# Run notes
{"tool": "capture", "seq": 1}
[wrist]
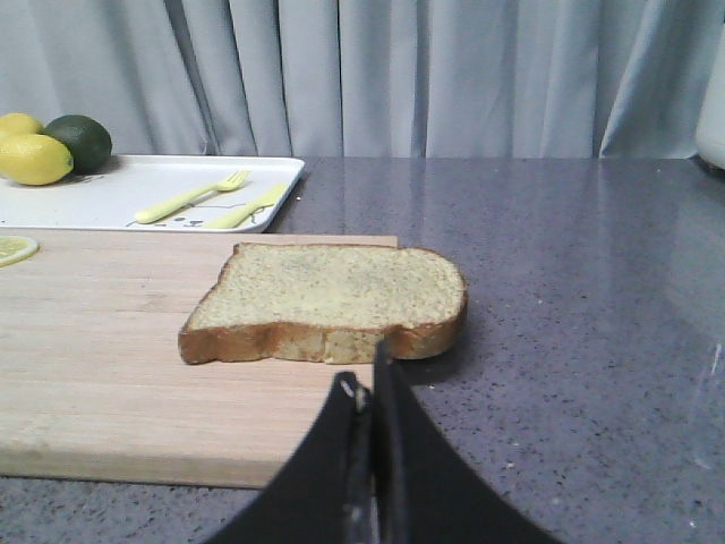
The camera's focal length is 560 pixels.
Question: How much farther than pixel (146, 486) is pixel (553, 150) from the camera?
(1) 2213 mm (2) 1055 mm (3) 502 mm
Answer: (3) 502 mm

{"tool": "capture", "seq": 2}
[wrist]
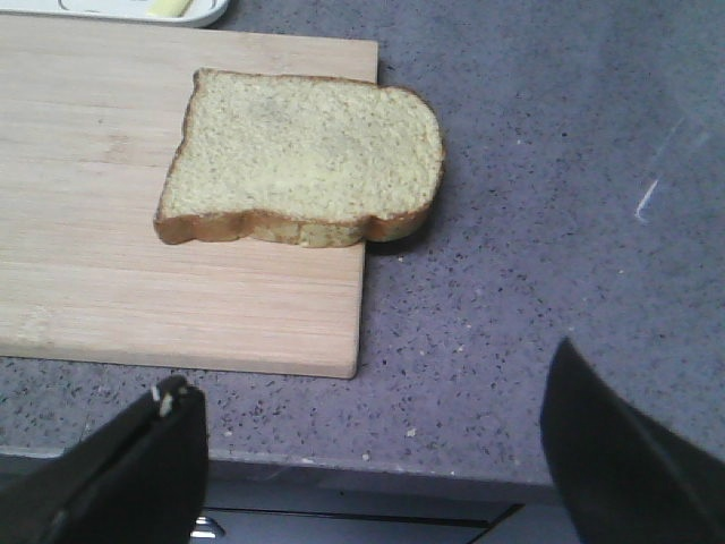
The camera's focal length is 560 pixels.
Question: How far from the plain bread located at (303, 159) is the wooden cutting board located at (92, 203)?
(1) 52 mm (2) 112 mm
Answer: (2) 112 mm

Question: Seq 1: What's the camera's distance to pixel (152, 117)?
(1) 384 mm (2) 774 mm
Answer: (2) 774 mm

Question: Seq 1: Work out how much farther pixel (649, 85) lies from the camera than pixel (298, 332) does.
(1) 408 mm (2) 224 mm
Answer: (1) 408 mm

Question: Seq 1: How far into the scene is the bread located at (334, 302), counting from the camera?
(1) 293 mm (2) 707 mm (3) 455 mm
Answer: (1) 293 mm

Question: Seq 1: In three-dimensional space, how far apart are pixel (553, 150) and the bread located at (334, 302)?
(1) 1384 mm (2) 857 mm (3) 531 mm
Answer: (3) 531 mm

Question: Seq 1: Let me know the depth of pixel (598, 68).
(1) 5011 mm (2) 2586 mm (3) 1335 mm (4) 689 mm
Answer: (4) 689 mm

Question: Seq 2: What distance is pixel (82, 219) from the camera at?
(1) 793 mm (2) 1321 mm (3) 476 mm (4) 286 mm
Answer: (4) 286 mm

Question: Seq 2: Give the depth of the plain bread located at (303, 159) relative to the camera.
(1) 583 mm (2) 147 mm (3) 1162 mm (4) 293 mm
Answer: (4) 293 mm

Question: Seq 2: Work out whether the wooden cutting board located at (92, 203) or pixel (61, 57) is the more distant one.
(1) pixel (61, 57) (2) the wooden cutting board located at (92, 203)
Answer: (1) pixel (61, 57)

